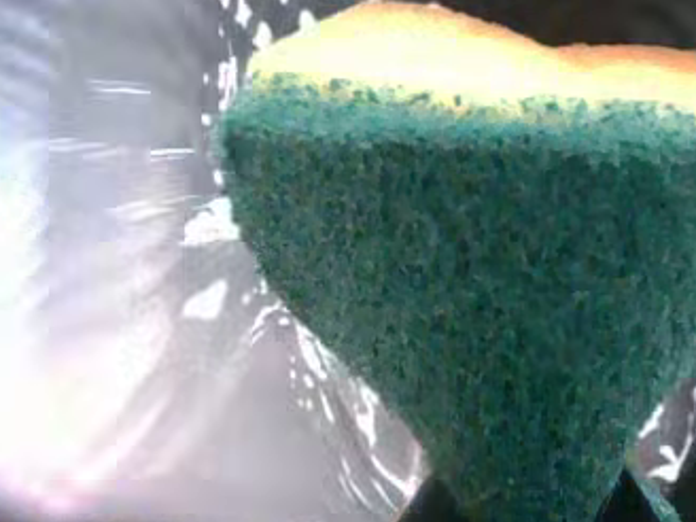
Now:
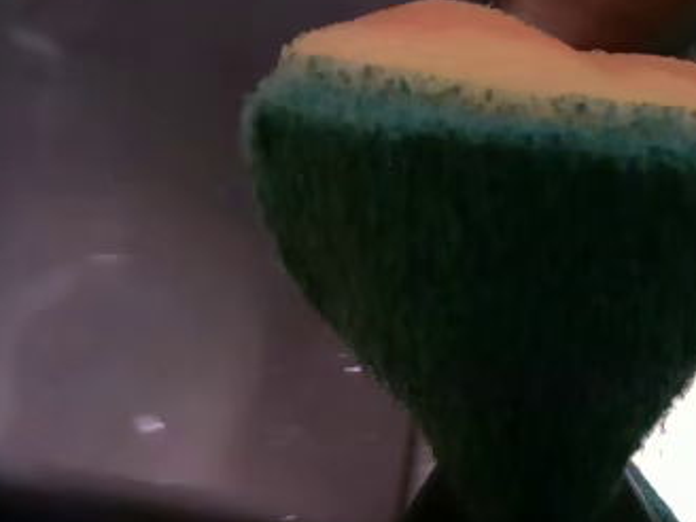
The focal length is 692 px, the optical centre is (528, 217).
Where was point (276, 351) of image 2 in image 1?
hidden
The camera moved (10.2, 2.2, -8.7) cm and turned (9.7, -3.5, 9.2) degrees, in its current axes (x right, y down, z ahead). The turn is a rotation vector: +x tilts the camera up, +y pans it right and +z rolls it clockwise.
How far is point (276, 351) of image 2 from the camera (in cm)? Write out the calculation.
Same point in image 1: hidden, so can't triangulate
Estimated depth: about 24.2 cm
